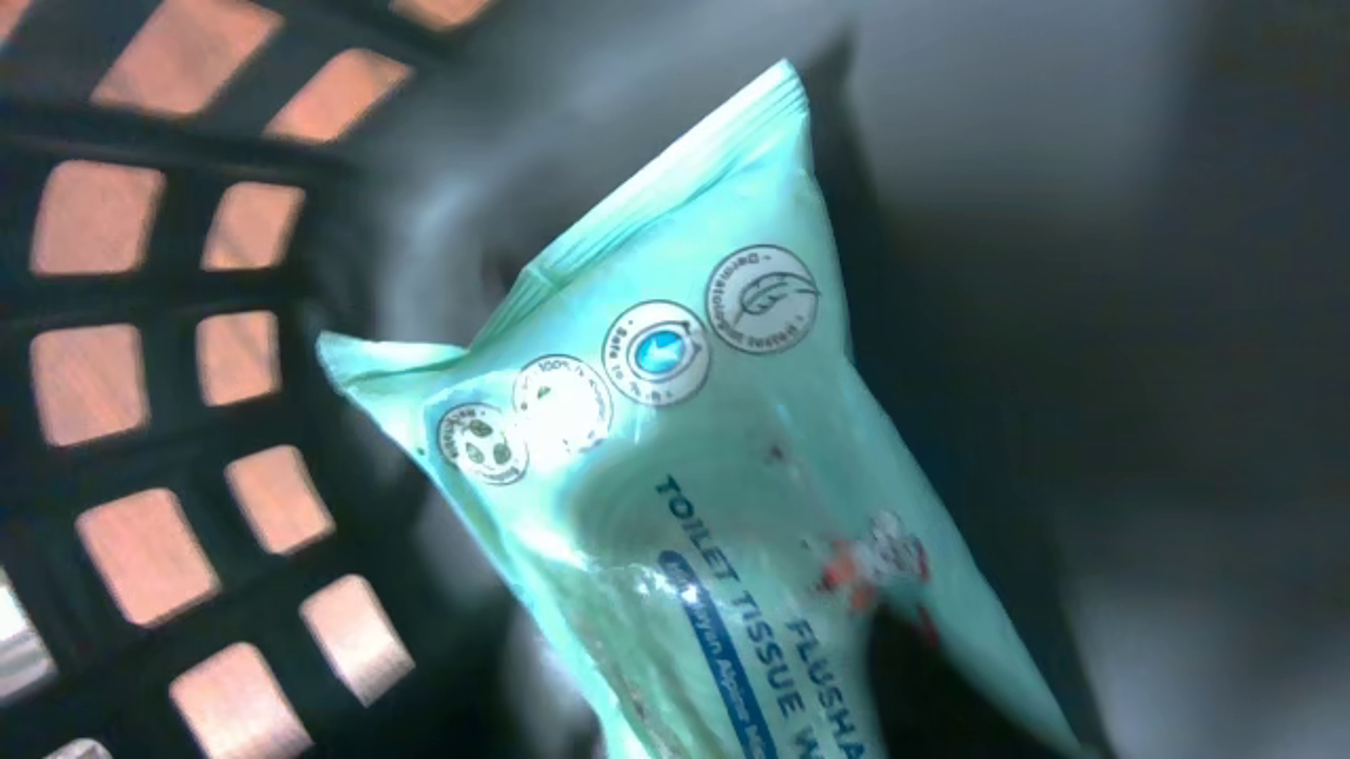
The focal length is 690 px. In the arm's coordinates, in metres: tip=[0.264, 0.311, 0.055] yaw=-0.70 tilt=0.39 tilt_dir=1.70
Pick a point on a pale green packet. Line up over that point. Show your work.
Pale green packet: at (648, 435)
Going straight down, the gripper lands at: (674, 623)
Offset right in the picture ≈ -0.003 m
Offset up in the picture ≈ 0.027 m
Picture right, in the arm's axes = (cos(yaw), sin(yaw)) = (cos(-0.70), sin(-0.70)) = (0.765, -0.644)
Picture up, in the arm's axes = (-sin(yaw), cos(yaw)) = (0.644, 0.765)
Move = offset right × picture right + offset up × picture up = -0.003 × (0.765, -0.644) + 0.027 × (0.644, 0.765) = (0.015, 0.023) m
Target = tip + move = (0.264, 0.311) + (0.015, 0.023) = (0.279, 0.334) m
Distance to move = √(0.015² + 0.023²) = 0.027 m
Lined up before moving (within 0.02 m)? 0.027 ≥ 0.02, so no
